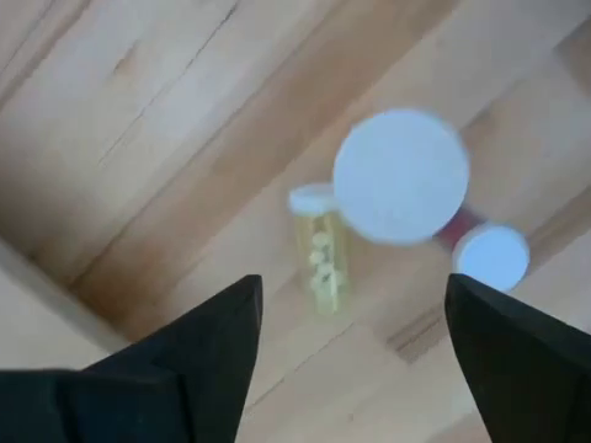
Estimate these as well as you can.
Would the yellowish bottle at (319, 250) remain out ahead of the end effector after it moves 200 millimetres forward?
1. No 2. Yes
1.
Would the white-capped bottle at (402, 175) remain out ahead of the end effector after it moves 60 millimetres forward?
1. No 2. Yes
1.
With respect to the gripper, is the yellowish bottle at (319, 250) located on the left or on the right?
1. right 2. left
2.
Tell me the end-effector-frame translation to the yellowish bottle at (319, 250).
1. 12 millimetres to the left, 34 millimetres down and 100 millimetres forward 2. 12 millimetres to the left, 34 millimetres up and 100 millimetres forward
1.
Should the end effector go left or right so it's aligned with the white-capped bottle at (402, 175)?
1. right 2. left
1.
